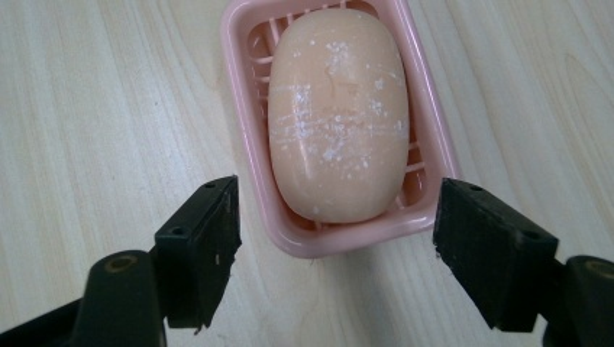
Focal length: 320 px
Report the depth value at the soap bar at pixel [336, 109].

Close to 12.2 cm.

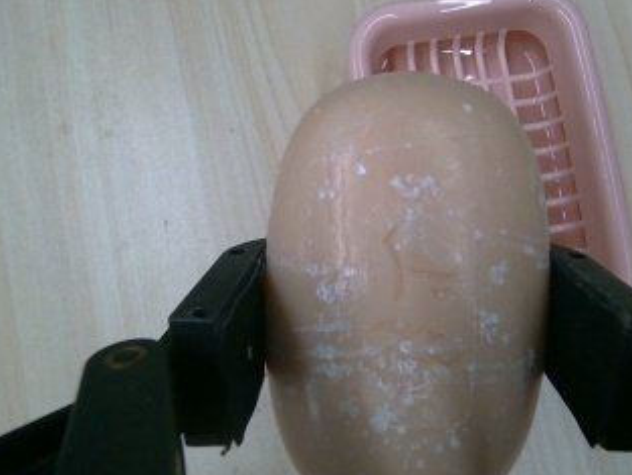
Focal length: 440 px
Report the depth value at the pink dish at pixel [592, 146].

Close to 14.1 cm.

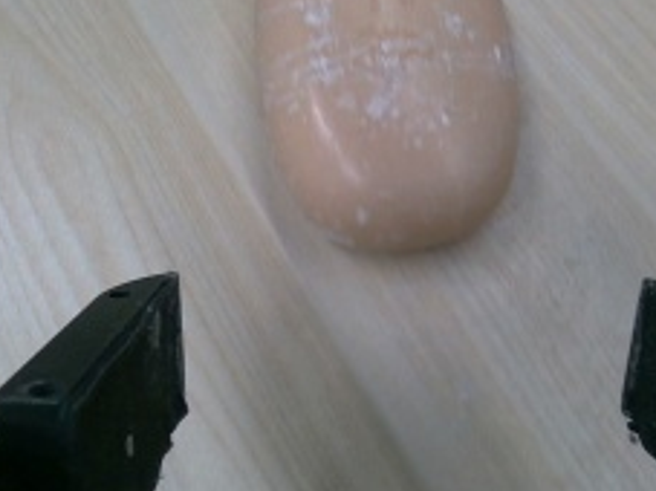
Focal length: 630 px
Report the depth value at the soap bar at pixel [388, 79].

Close to 13.5 cm.

